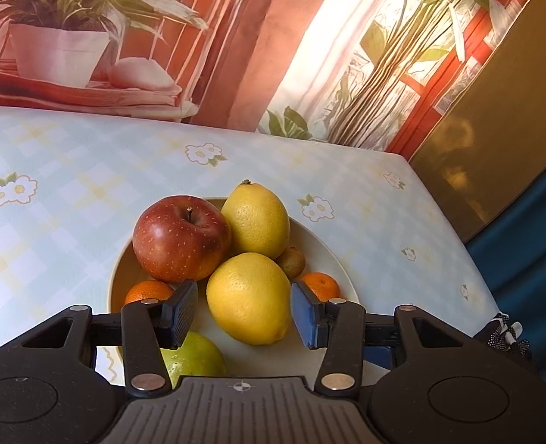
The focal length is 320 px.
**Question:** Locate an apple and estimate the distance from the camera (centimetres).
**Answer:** [180, 238], 17.9 cm

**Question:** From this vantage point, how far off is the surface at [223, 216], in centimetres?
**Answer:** 20.9 cm.

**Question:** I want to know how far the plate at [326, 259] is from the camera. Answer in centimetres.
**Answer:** 27.1 cm.

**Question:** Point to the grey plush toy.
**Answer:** Not in frame.

